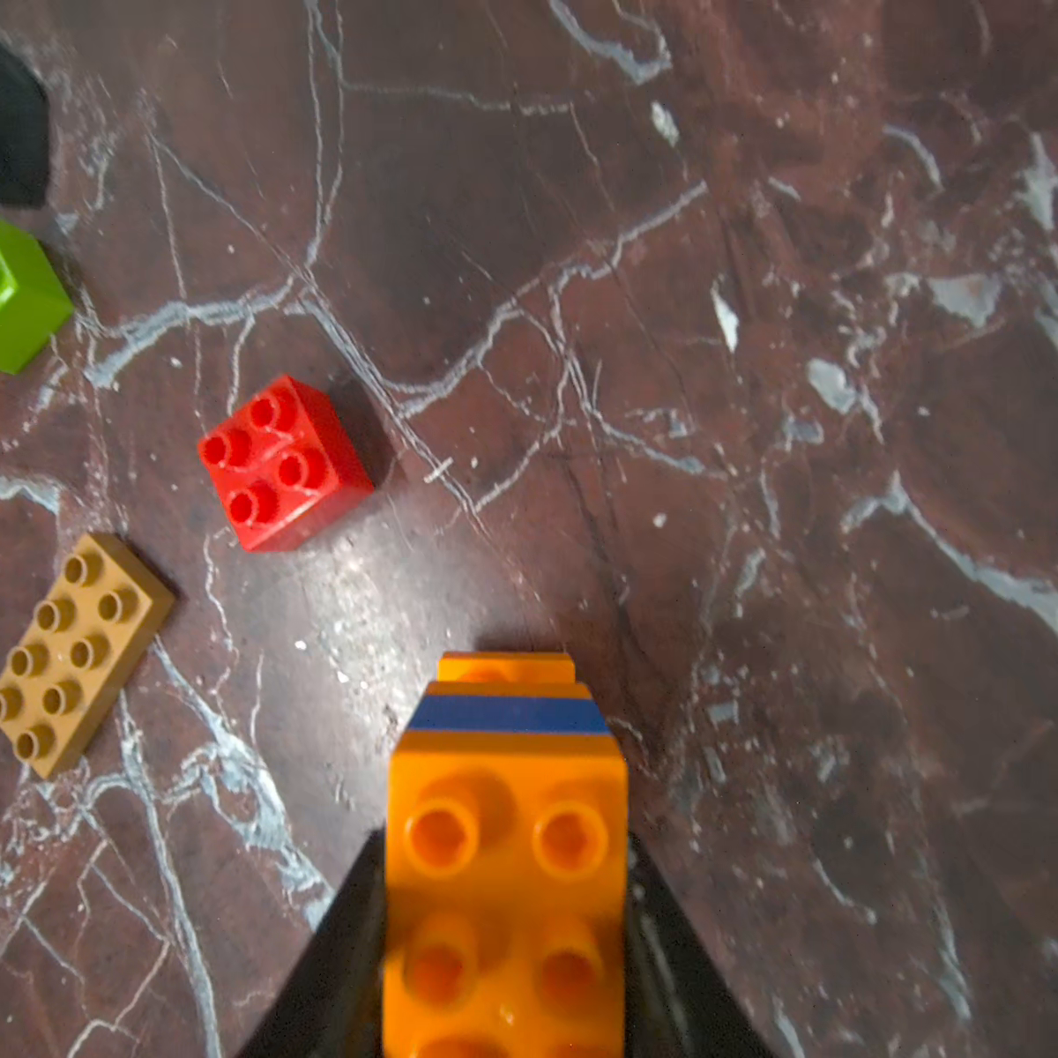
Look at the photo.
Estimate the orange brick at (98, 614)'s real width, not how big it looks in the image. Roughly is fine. 3 cm.
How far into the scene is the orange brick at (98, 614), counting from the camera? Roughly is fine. 17 cm.
